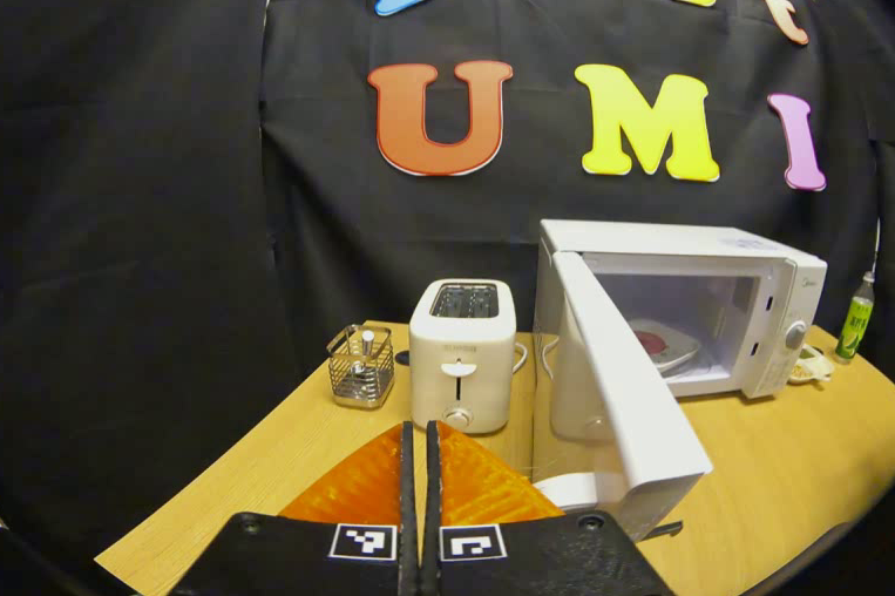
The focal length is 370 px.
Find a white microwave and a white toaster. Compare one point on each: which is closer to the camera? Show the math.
White microwave: at (672, 303), depth ≈ 53.8 cm
White toaster: at (463, 326), depth ≈ 40.4 cm
Comparison: 40.4 < 53.8
Answer: white toaster
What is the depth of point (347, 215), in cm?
77.4
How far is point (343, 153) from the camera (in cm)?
75.3
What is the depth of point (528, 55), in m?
0.689
